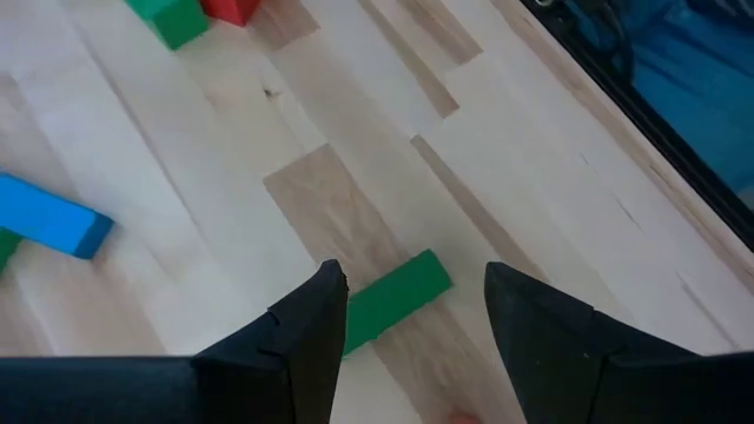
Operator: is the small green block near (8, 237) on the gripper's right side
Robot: No
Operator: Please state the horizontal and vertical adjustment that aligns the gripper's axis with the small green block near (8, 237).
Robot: 19.9 centimetres to the left, then 2.0 centimetres down
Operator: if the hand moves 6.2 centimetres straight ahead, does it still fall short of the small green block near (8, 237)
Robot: Yes
